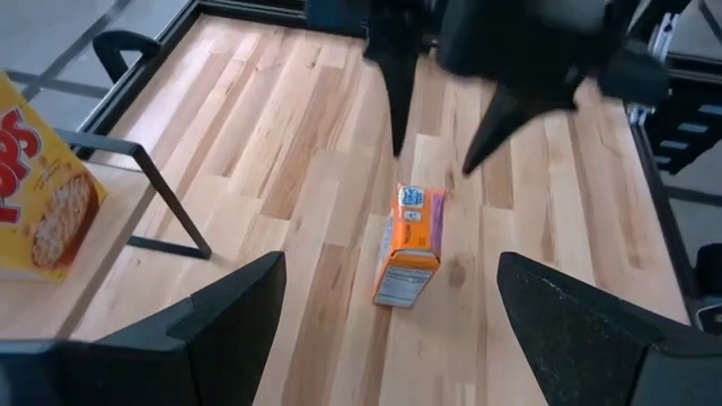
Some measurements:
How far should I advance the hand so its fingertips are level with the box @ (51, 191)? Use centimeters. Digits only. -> 10.7
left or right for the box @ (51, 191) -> left
